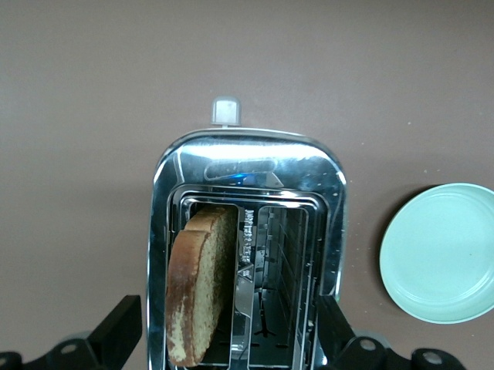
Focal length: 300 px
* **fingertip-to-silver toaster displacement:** Right 3.5 centimetres / up 6.2 centimetres / forward 6.0 centimetres.
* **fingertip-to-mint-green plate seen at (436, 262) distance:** 37.9 centimetres.
